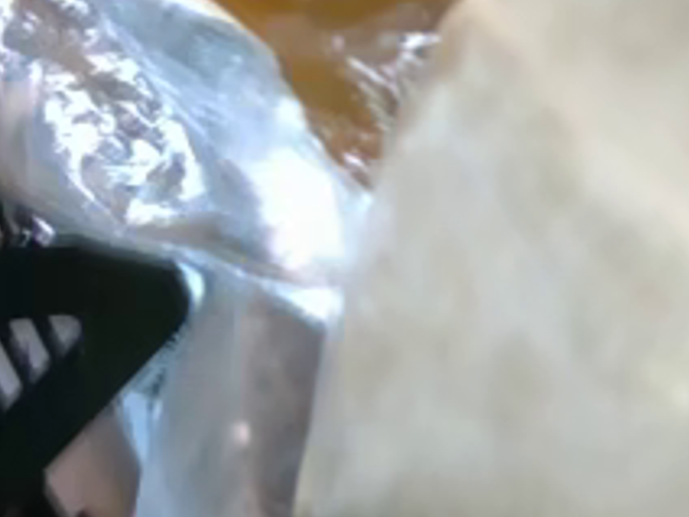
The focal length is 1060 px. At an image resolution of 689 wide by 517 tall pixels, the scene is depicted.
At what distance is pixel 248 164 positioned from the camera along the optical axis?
4.42 inches

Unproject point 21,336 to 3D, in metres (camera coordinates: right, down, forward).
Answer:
(-0.040, 0.010, 0.137)

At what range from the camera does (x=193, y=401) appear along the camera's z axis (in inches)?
5.08

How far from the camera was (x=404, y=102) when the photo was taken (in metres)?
0.098

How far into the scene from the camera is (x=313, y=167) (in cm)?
10.7

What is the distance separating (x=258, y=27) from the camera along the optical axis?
10.6 cm

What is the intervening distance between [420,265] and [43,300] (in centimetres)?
6.0

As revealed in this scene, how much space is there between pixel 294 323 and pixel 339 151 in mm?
22

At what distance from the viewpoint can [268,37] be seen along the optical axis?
105 millimetres

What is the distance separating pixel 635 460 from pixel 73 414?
0.269 feet

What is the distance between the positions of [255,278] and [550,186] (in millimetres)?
43

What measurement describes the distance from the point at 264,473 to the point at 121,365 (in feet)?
0.099

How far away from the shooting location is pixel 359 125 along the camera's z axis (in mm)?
102

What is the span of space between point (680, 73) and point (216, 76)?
0.053 metres

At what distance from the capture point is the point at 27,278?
0.454 feet

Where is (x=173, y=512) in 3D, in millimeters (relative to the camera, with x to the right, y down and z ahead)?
(-20, 31, 130)

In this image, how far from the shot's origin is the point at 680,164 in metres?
0.075

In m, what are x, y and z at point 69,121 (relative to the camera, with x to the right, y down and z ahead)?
(-0.031, -0.015, 0.123)
